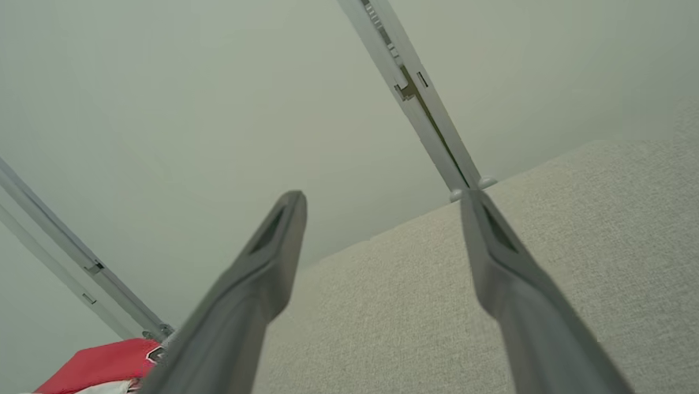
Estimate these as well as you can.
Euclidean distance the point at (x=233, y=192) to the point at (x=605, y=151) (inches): 30.5
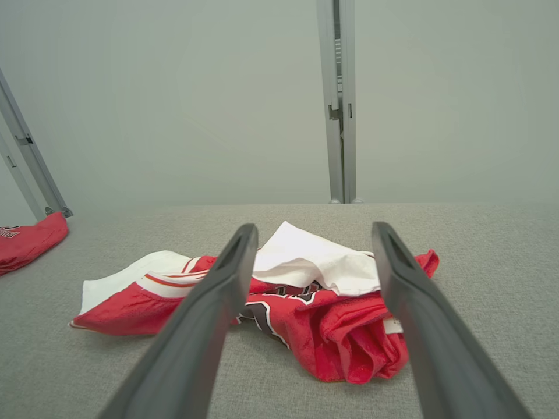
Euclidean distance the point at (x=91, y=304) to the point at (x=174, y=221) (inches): 8.2
